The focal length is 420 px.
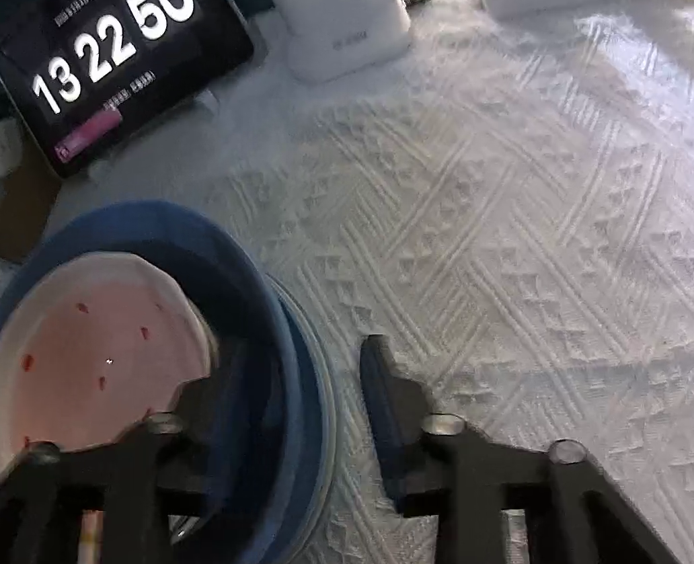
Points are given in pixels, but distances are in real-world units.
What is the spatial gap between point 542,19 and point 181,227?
0.894 feet

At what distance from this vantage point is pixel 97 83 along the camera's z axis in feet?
0.95

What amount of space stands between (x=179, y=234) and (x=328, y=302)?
89 mm

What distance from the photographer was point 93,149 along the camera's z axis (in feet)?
1.07

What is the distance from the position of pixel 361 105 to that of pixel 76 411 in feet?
0.79

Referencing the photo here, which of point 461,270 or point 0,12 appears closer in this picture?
point 461,270

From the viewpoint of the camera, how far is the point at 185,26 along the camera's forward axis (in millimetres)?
274

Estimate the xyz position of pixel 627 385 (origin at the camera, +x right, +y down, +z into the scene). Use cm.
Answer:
(12.0, 4.7, 14.4)

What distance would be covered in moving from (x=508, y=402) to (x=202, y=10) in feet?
1.13

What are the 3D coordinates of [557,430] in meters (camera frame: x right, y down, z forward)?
(0.089, 0.064, 0.150)

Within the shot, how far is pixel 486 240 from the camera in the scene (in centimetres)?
19.3

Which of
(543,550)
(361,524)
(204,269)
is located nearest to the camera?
(543,550)

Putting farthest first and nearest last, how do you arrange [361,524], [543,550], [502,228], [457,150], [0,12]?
[0,12] → [457,150] → [502,228] → [361,524] → [543,550]

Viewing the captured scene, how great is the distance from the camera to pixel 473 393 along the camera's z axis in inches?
6.69

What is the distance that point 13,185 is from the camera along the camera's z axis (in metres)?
0.30

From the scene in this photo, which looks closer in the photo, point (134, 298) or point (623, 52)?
point (134, 298)

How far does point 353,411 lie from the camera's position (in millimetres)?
186

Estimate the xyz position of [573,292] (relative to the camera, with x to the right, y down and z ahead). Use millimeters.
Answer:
(103, 7, 168)

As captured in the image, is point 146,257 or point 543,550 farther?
point 146,257

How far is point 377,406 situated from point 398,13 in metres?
0.29

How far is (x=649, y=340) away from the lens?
0.477 ft

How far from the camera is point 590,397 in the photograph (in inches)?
5.87

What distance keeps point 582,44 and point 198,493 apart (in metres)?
0.30
